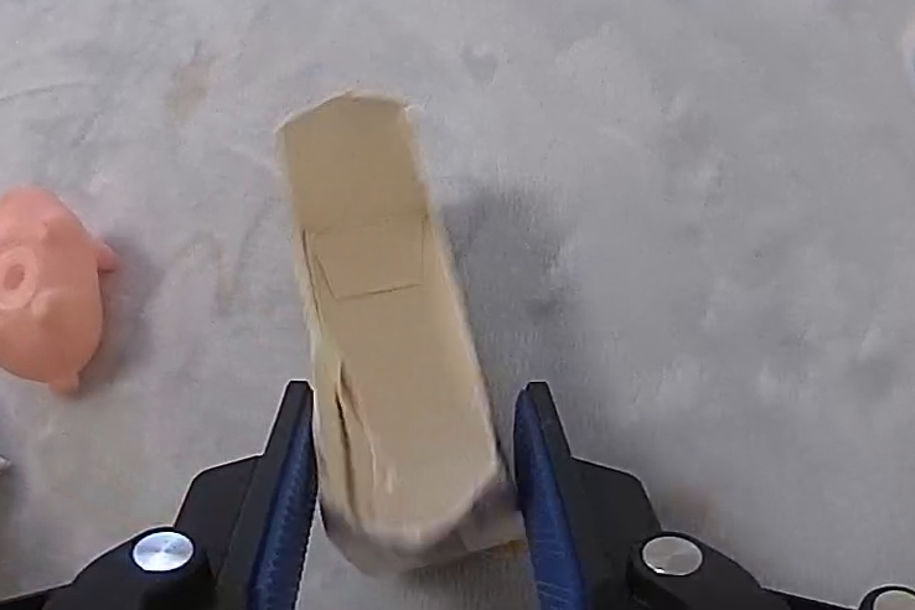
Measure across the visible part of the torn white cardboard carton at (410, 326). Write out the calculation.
Actual size ≈ 2.3 cm
Edges: (311, 340), (468, 319)
Apparent size = √((468 − 311)² + (340 − 319)²) = 158 px
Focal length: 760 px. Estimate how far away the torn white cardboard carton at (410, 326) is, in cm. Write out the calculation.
Distance = focal length × actual size ÷ apparent size = 760 × 2.3 ÷ 158 = 11.1 cm
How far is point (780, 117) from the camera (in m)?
0.159
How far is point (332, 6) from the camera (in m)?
0.220
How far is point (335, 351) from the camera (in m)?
0.106
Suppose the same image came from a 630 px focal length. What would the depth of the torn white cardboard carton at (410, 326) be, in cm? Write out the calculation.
Distance = focal length × actual size ÷ apparent size = 630 × 2.3 ÷ 158 = 9.2 cm
